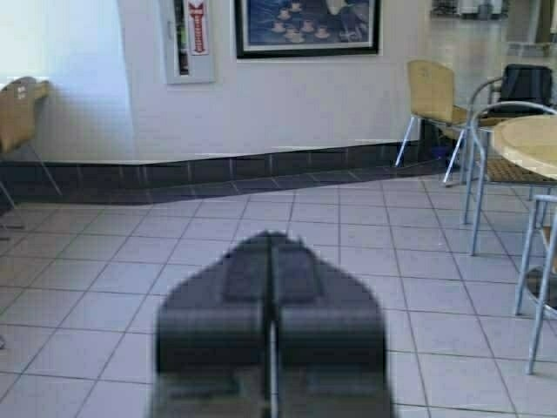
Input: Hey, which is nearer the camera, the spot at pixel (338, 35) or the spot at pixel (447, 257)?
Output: The spot at pixel (447, 257).
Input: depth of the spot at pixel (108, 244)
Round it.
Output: 9 feet.
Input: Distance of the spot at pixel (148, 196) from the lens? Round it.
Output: 11 feet.
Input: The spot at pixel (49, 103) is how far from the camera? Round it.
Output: 10 feet.
